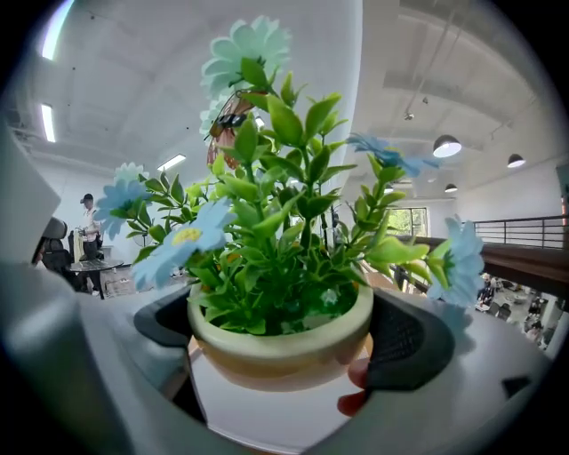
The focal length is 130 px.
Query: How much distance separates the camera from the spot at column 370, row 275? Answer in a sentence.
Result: In this image, the depth of the spot at column 370, row 275 is roughly 68.9 cm.
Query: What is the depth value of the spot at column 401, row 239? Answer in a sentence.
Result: In camera coordinates, the spot at column 401, row 239 has a depth of 67.2 cm.
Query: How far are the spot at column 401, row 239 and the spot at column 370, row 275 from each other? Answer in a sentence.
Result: The spot at column 401, row 239 and the spot at column 370, row 275 are 30.4 cm apart.
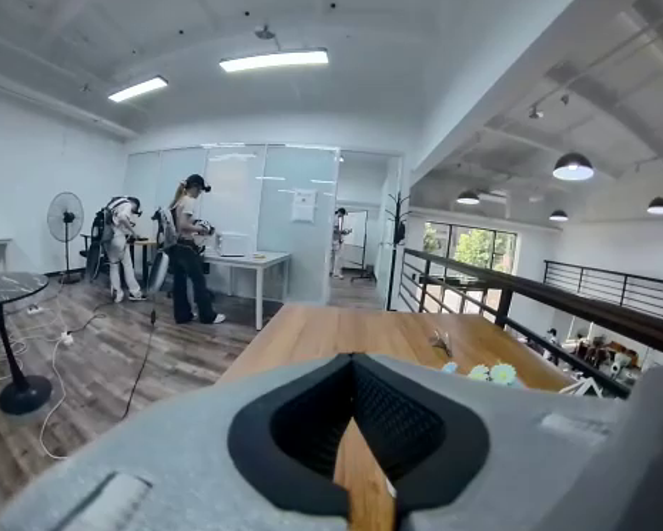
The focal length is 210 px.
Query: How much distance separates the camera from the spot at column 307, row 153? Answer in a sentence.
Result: In this image, the depth of the spot at column 307, row 153 is roughly 299.3 cm.
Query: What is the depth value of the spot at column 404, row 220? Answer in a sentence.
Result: In camera coordinates, the spot at column 404, row 220 has a depth of 282.8 cm.
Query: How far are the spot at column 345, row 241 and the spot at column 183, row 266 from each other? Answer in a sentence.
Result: The spot at column 345, row 241 and the spot at column 183, row 266 are 397.0 cm apart.
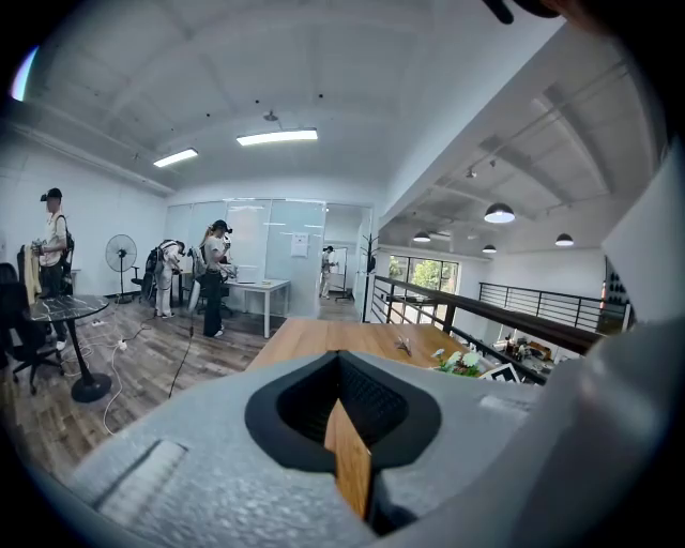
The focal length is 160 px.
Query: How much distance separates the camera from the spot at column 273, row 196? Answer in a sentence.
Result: In this image, the depth of the spot at column 273, row 196 is roughly 305.9 cm.
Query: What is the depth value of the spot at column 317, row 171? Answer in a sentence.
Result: In camera coordinates, the spot at column 317, row 171 has a depth of 302.9 cm.
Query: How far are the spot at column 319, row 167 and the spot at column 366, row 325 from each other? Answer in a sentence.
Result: The spot at column 319, row 167 and the spot at column 366, row 325 are 328.7 cm apart.
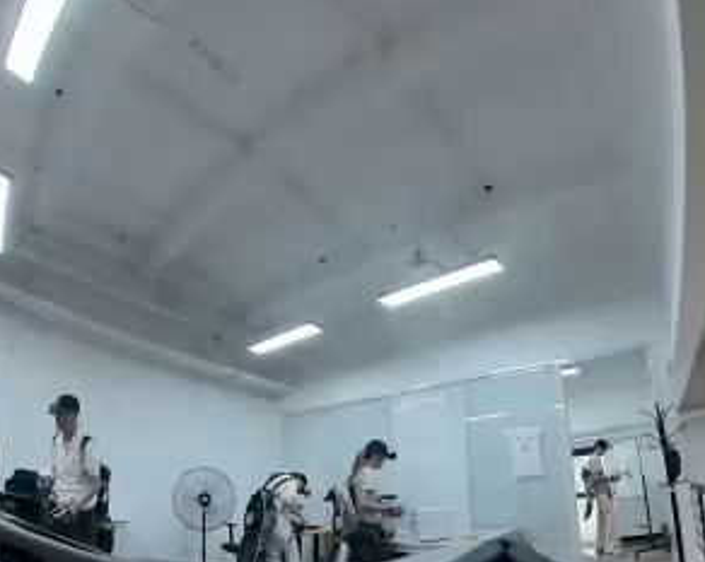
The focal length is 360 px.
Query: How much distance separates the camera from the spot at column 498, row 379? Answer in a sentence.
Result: In this image, the depth of the spot at column 498, row 379 is roughly 360.7 cm.
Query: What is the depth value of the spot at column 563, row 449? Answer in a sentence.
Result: In camera coordinates, the spot at column 563, row 449 has a depth of 275.7 cm.
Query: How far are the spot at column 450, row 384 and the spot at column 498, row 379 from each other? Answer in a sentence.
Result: The spot at column 450, row 384 and the spot at column 498, row 379 are 61.6 cm apart.
